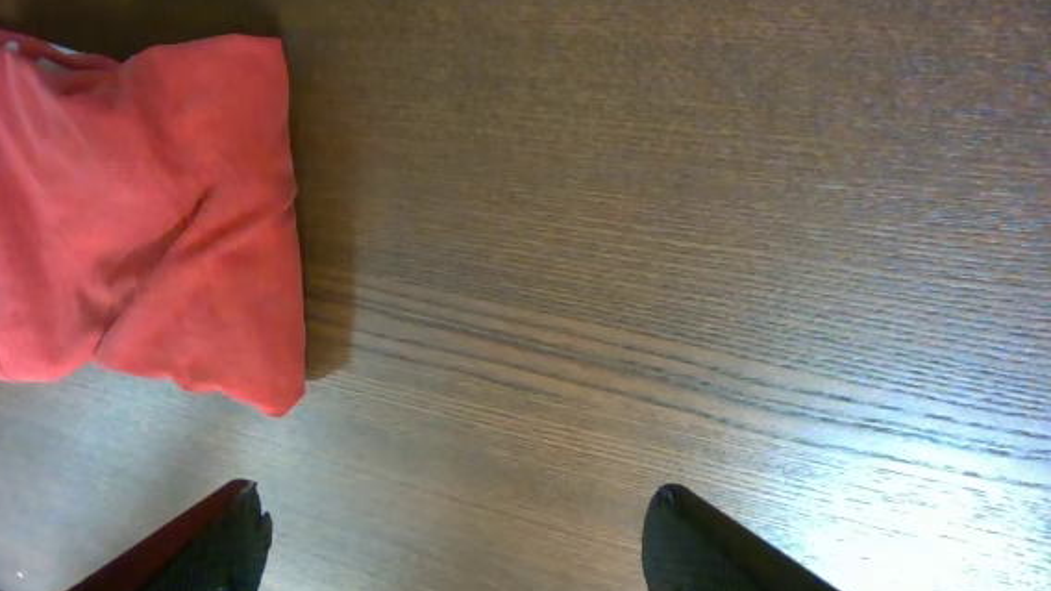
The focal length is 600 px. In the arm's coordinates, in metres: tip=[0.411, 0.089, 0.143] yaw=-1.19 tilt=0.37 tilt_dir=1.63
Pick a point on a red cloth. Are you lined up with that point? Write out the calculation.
Red cloth: at (115, 236)
Where the gripper would land: (591, 270)
Offset right in the picture ≈ -0.186 m
Offset up in the picture ≈ 0.009 m
Picture right, in the arm's axes = (cos(yaw), sin(yaw)) = (cos(-1.19), sin(-1.19)) = (0.372, -0.928)
Picture up, in the arm's axes = (-sin(yaw), cos(yaw)) = (0.928, 0.372)
Move = offset right · picture right + offset up · picture up = -0.186 · (0.372, -0.928) + 0.009 · (0.928, 0.372) = (-0.061, 0.176) m
Target = tip + move = (0.411, 0.089) + (-0.061, 0.176) = (0.350, 0.265) m
Length of the move = √((-0.061)² + 0.176²) = 0.186 m
Lined up (within 0.02 m)? 0.186 ≥ 0.02, so no
